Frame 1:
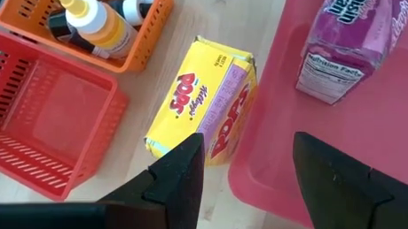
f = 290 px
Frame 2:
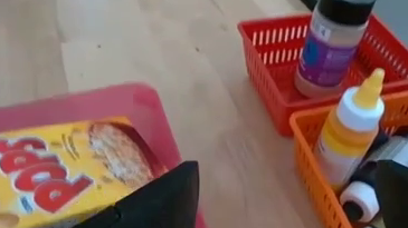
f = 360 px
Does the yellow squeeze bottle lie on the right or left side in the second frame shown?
right
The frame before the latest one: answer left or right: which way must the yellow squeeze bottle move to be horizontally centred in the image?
right
